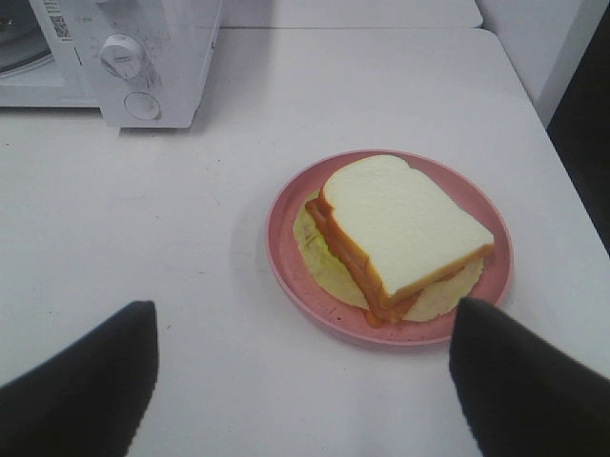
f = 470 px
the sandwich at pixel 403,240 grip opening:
10.9 cm
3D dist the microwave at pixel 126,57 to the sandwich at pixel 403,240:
29.9 cm
